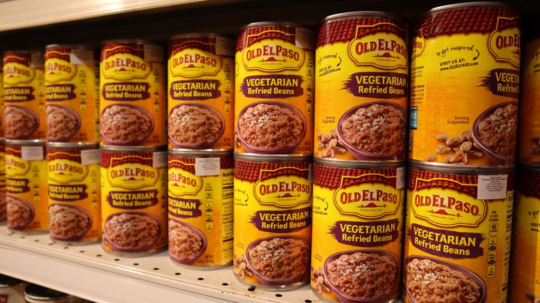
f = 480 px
Input: I need the length of the metal can near 465,85. Use inches. Round it.
Output: 4
Input: How wide do my fingers need to spread to hold the metal can near 465,85 (inches)? Round it.
Output: 3
Input: i wonder if the stack of cans near 273,155 is wider than 1 inch
True or false?
Output: True
Input: Is it the stack of cans near 273,155 or the metal can near 465,85 that's closer to the camera?
Output: metal can
Input: how long is the stack of cans near 273,155
Use inches. Round it.
Output: 9
